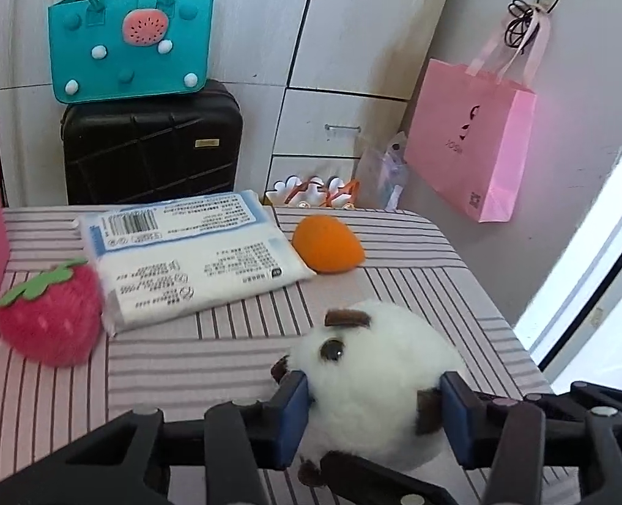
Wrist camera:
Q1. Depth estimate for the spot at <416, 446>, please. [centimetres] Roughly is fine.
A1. 14 centimetres.

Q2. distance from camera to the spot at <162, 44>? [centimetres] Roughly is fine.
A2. 69 centimetres.

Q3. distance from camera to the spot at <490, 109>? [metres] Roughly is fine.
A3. 0.73 metres.

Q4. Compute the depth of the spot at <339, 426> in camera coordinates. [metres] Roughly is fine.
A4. 0.14 metres.

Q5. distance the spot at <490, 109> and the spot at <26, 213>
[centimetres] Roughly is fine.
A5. 72 centimetres.

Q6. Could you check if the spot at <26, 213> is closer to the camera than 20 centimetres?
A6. Nope.

